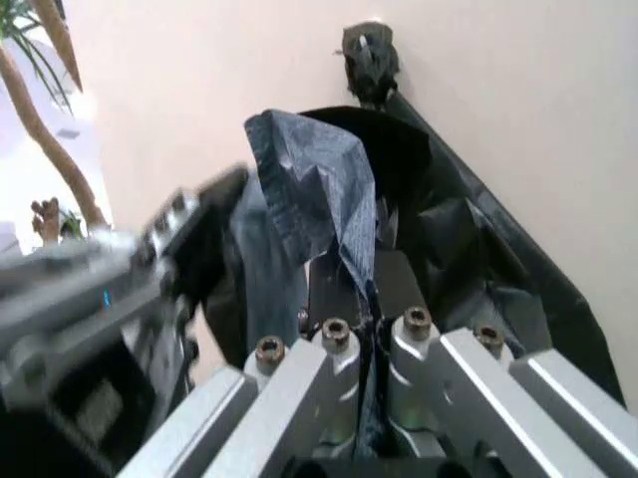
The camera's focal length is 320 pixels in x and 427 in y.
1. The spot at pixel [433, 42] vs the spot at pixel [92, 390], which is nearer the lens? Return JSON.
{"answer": "spot at pixel [92, 390]"}
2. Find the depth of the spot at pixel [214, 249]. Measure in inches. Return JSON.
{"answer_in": 5.8}
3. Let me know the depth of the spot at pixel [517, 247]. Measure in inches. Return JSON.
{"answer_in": 14.0}
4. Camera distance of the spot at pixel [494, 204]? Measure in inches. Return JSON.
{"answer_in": 14.3}
